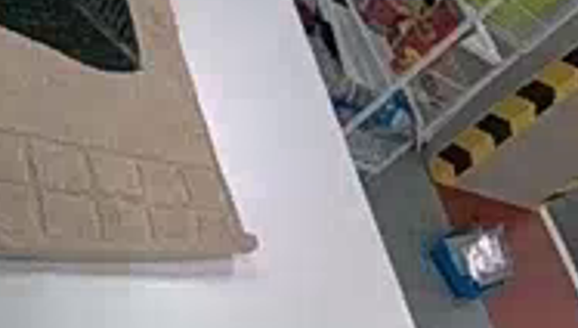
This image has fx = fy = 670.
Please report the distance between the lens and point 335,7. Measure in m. 2.512 meters
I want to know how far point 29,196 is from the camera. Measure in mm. 332 millimeters
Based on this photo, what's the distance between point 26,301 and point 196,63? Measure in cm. 23.7 centimeters
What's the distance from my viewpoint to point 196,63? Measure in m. 0.502 meters
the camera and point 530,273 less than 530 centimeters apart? yes
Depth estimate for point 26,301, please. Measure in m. 0.311 meters
